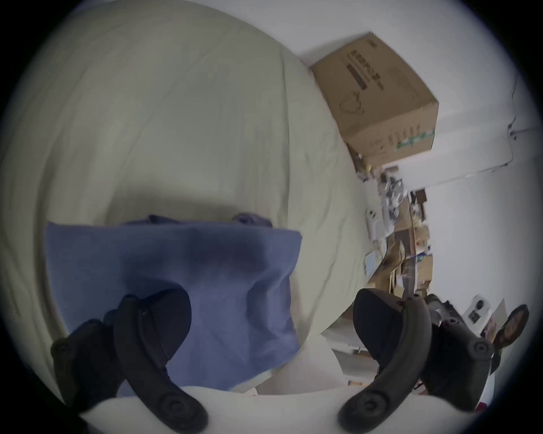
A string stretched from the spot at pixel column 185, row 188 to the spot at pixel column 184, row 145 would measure 2 inches.
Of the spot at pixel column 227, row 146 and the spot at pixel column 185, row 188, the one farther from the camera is the spot at pixel column 227, row 146.
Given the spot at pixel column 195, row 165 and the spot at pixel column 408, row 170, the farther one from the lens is the spot at pixel column 408, row 170.
